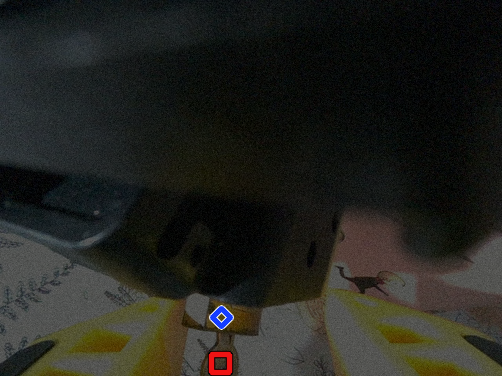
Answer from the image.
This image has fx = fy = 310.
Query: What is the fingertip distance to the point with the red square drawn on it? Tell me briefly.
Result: 1.9 cm, roughly.
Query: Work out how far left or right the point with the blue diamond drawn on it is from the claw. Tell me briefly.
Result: 0.9 cm left, approximately.
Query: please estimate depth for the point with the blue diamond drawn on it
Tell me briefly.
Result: About 7.7 cm from the camera.
